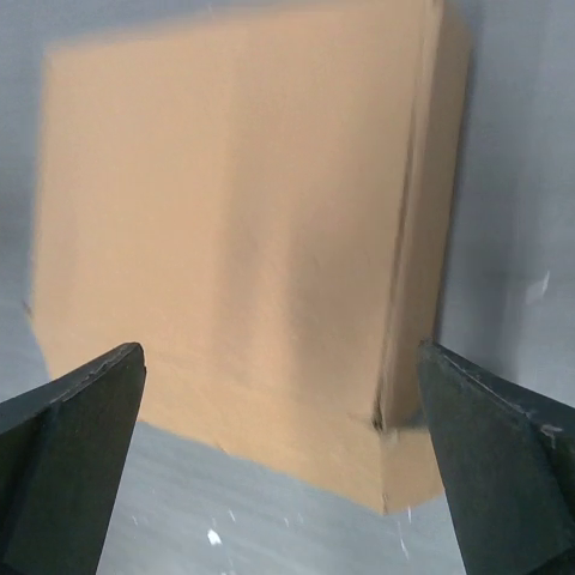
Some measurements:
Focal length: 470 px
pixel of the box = 229,240
